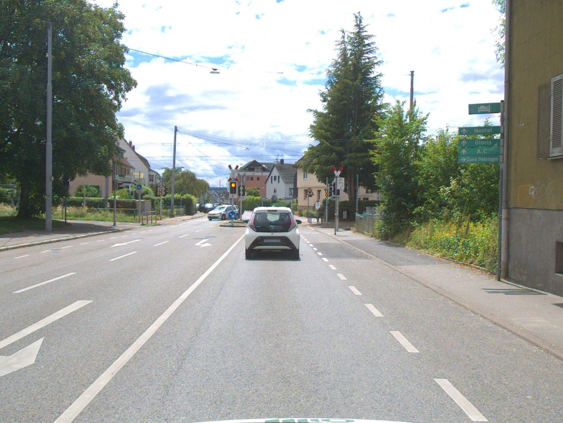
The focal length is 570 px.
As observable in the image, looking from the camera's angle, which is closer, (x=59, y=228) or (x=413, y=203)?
(x=413, y=203)

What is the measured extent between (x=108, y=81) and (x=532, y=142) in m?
30.4

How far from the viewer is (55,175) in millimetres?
30889

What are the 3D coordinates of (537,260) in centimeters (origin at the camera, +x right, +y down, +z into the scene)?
(472, 86, 1049)

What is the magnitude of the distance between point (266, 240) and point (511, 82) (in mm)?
7674

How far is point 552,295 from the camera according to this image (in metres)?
9.54

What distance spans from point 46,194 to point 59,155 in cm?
240

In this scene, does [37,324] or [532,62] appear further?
[532,62]

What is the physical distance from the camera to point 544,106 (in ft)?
33.5

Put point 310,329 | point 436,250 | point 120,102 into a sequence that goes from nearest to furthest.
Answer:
point 310,329
point 436,250
point 120,102

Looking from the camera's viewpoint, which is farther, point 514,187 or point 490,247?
point 490,247

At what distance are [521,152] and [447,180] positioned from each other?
8.89 metres

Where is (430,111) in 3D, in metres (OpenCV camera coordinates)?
(6.54, -4.17, 24.90)

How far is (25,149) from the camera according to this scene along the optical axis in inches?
1199

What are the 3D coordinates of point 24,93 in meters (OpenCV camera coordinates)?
(-12.79, -5.59, 28.22)

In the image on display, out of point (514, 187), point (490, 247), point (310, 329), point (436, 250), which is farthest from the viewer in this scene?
point (436, 250)

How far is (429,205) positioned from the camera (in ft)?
69.5

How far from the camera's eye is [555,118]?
32.0ft

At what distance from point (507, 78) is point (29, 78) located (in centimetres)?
2592

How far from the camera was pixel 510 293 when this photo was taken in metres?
9.93

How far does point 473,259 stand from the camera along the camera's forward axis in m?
14.0

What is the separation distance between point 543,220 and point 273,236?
7713 millimetres

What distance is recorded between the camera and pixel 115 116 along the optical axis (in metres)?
39.6
